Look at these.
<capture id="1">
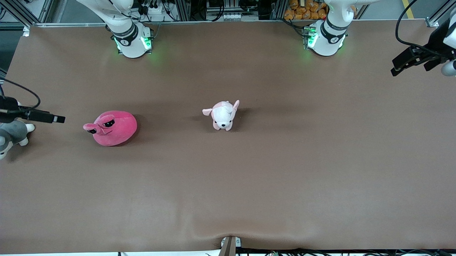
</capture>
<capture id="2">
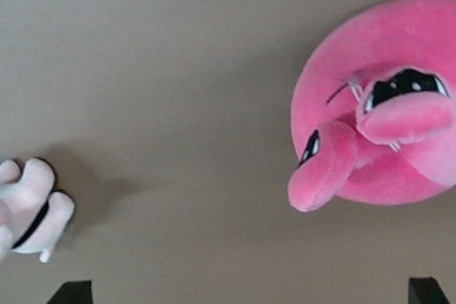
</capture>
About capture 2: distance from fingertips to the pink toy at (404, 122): 6.6 inches
